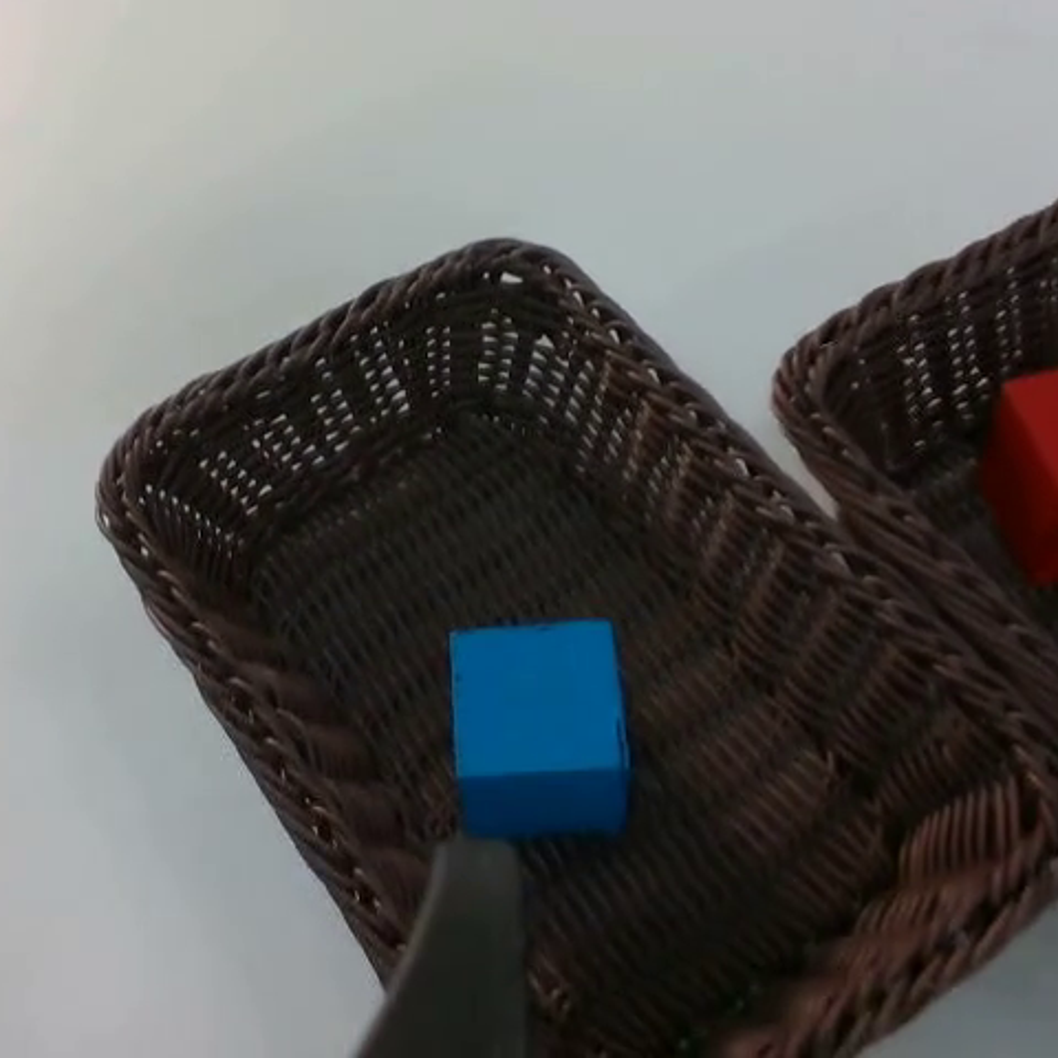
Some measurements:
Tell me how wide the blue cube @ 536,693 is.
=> 49mm
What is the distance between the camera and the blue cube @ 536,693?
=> 396mm
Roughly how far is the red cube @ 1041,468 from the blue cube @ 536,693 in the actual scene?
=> 175mm
